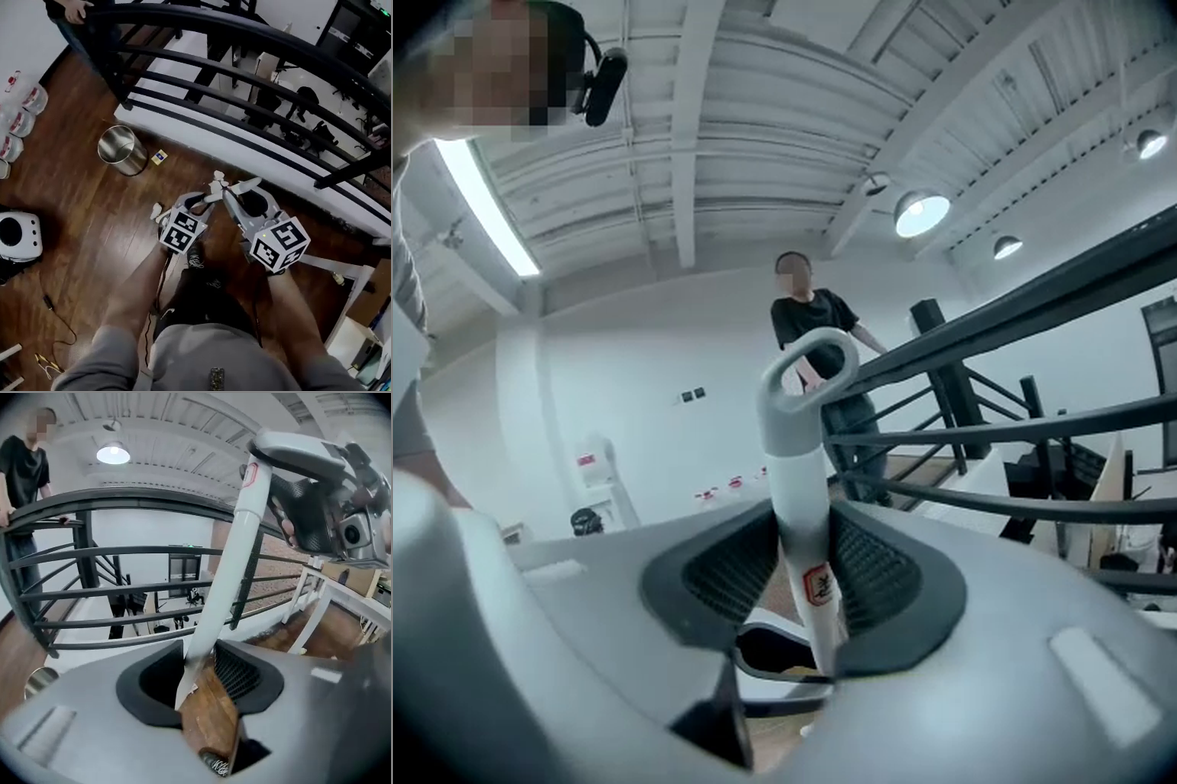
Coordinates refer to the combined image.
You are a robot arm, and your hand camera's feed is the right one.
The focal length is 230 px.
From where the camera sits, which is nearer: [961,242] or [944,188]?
[944,188]

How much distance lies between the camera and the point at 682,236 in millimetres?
1805

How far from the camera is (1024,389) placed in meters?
1.869

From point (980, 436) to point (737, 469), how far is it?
208.2 cm

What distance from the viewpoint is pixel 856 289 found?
290.4cm

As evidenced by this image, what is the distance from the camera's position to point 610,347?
1985mm

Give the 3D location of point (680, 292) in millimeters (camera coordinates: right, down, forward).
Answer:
(-1119, -1045, 2242)

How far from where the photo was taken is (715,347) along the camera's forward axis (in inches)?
89.77

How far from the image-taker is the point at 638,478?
6.261 feet

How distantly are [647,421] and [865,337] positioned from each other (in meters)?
1.986

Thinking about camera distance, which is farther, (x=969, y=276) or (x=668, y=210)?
(x=969, y=276)

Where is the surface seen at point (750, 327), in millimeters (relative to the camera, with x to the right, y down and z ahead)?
(-373, -691, 2411)

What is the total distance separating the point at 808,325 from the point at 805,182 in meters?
1.940

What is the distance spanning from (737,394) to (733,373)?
202 mm

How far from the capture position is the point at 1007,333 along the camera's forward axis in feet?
0.868

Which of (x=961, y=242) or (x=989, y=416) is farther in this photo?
(x=961, y=242)

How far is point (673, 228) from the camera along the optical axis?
6.504 ft

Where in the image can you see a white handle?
(791, 467)
